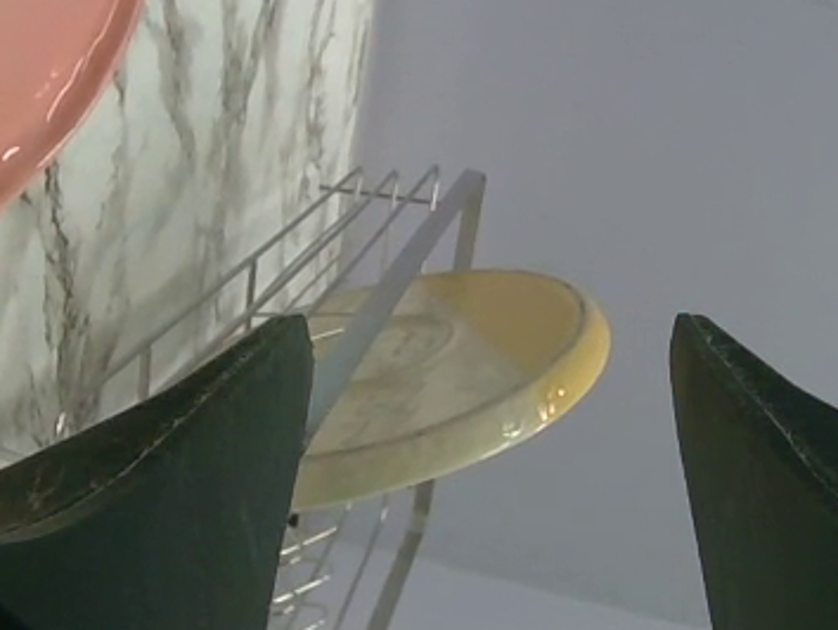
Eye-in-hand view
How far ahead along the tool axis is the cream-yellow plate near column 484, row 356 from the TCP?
123 millimetres
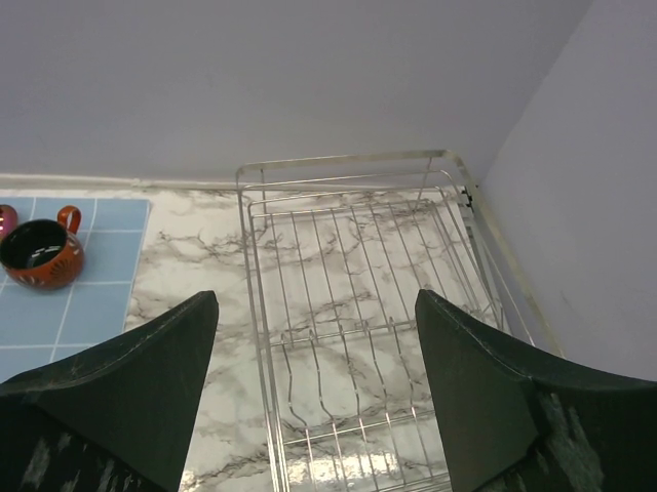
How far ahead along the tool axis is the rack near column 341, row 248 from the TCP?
298 millimetres
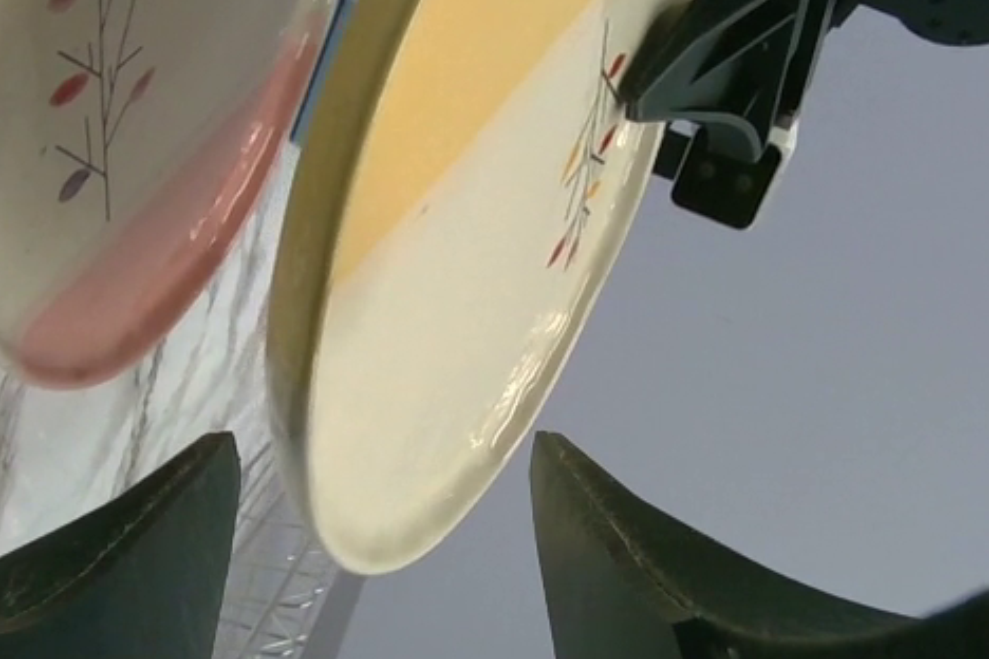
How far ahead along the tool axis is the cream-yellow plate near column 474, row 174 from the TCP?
69 millimetres
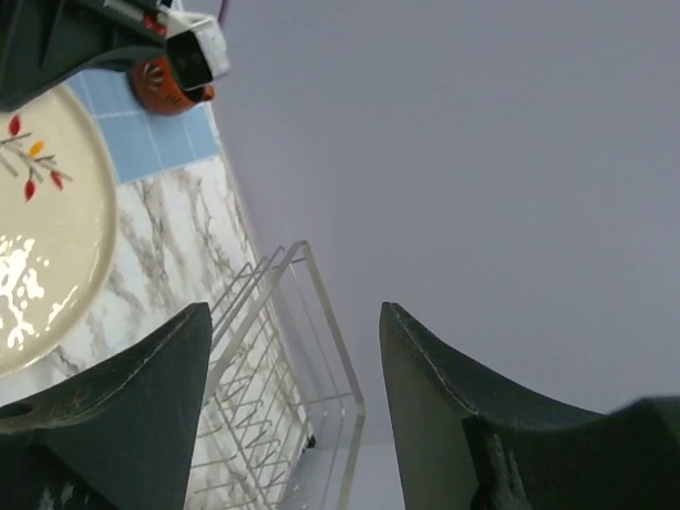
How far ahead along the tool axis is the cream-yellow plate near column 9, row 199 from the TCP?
135 millimetres
